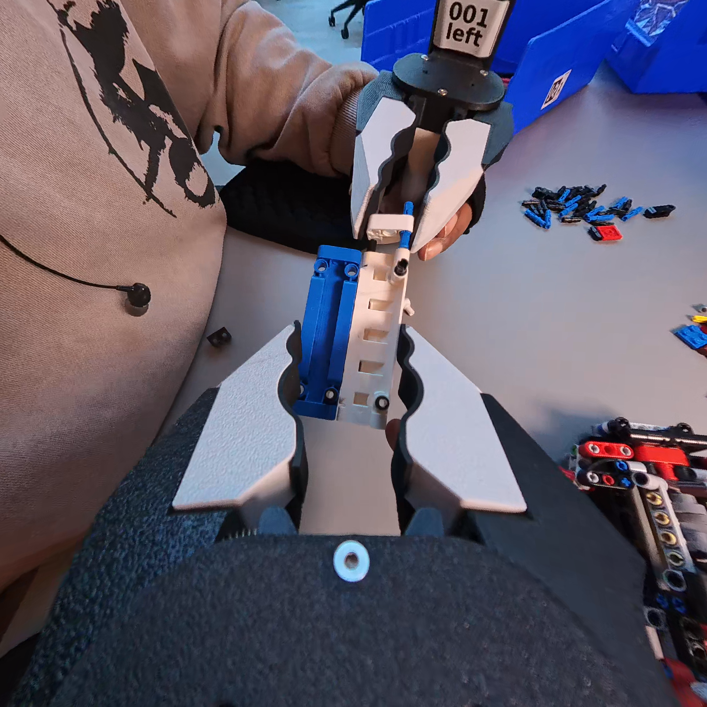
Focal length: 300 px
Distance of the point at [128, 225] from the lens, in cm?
19.1

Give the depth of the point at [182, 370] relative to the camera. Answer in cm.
22.6

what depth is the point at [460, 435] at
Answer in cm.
7.7

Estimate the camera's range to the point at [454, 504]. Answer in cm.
6.4

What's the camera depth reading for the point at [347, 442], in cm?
19.8

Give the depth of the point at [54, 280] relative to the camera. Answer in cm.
15.3

